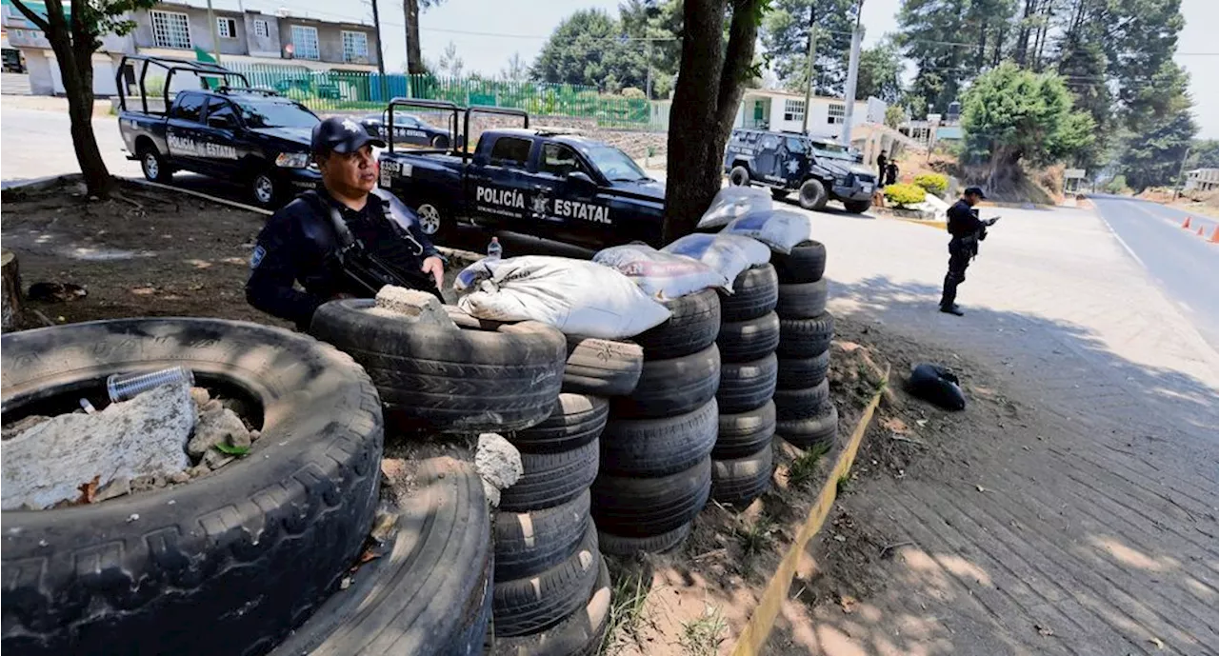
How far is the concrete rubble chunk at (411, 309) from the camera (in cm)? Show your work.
Edges: (374, 305), (454, 322)
Real size ≈ 24.9 cm
Size in pixels = √((454 - 374)² + (322 - 305)²) = 82 px
Focal length ≈ 670 px
Distance from the camera = focal length · real size / size in pixels = 670 · 24.9 / 82 = 203.5 cm
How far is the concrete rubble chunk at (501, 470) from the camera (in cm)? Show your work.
Edges: (479, 435), (499, 505)
Real size ≈ 23.8 cm
Size in pixels = √((499 - 479)² + (505 - 435)²) = 73 px
Distance from the camera = focal length · real size / size in pixels = 670 · 23.8 / 73 = 218.4 cm
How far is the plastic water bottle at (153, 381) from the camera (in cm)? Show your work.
Edges: (106, 390), (192, 371)
Real size ≈ 21.2 cm
Size in pixels = √((192 - 106)² + (390 - 371)²) = 88 px
Distance from the camera = focal length · real size / size in pixels = 670 · 21.2 / 88 = 161.4 cm
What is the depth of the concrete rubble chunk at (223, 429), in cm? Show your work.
Edges: (188, 442), (252, 442)
Real size ≈ 14.0 cm
Size in pixels = 252 - 188 = 64 px
Distance from the camera = focal length · real size / size in pixels = 670 · 14.0 / 64 = 146.6 cm
